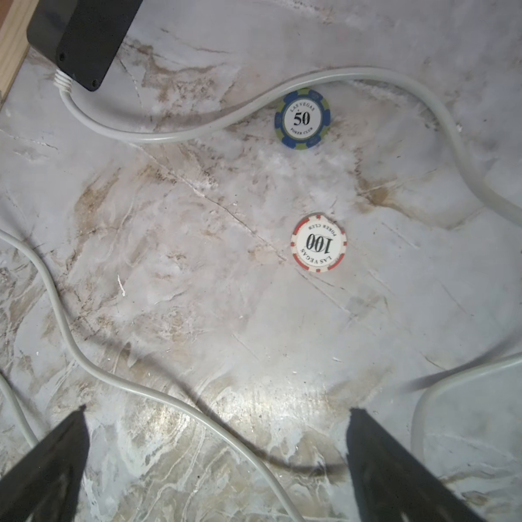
To land on the blue poker chip near column 302, row 119, should the white poker chip near column 318, row 242 move up or down on screen? Format: JSON

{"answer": "up"}

Does a forward move of 30cm take the gripper's fingertips past the white poker chip near column 318, row 242? Format: JSON

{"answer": true}

If the gripper heads right from where it is now, is it moving away from the blue poker chip near column 302, row 119? Format: JSON

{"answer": false}

